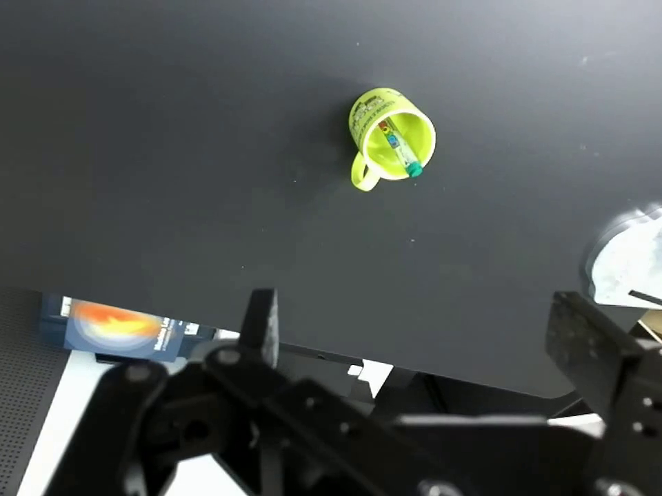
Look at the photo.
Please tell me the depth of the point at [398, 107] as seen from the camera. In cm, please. It's roughly 57 cm from the lens.
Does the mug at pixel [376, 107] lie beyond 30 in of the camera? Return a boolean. false
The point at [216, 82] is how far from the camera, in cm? Roughly 61 cm.
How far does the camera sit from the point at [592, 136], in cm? Depth: 75 cm.
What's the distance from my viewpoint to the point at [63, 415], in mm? 1022 mm or so.
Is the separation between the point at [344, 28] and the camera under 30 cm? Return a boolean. false
